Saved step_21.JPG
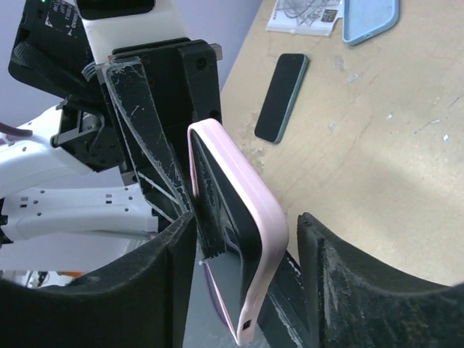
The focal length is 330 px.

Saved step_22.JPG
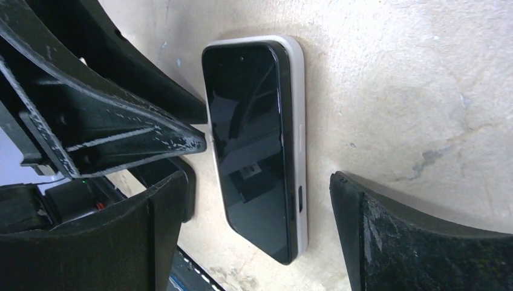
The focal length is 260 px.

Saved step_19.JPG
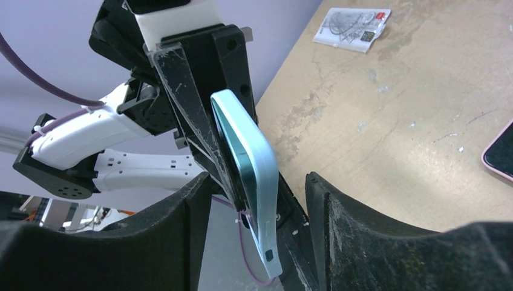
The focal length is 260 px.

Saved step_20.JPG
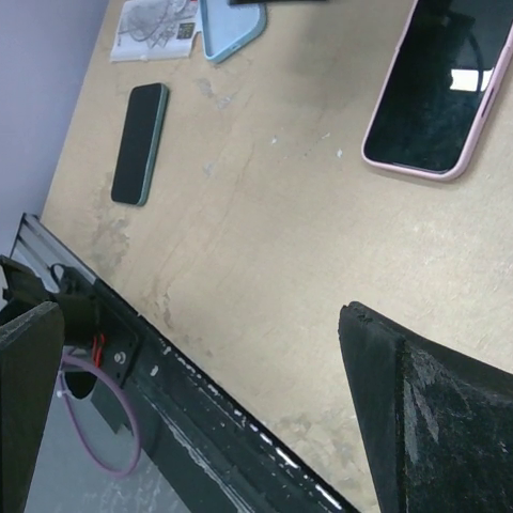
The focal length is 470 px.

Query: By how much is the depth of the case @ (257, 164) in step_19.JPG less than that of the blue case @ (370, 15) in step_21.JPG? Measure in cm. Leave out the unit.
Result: 29.9
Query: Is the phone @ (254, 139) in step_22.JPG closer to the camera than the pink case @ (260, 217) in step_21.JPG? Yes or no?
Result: no
